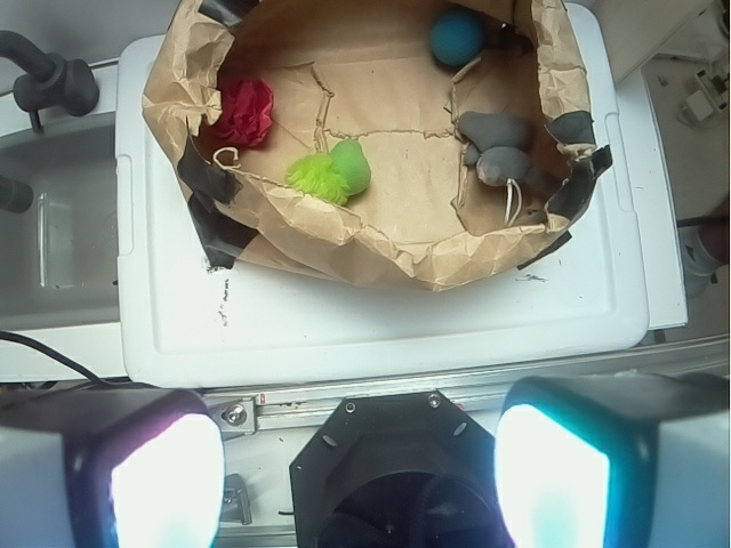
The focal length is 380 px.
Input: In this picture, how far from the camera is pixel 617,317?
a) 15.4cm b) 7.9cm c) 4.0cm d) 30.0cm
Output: d) 30.0cm
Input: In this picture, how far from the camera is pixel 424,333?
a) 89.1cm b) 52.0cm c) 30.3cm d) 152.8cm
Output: c) 30.3cm
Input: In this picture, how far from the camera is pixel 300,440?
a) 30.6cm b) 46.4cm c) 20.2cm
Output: a) 30.6cm
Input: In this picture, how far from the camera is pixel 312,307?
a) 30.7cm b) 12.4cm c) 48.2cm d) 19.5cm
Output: a) 30.7cm
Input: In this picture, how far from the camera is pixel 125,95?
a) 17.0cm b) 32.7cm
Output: b) 32.7cm
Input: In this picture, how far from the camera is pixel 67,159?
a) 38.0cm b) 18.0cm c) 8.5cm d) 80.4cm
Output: a) 38.0cm
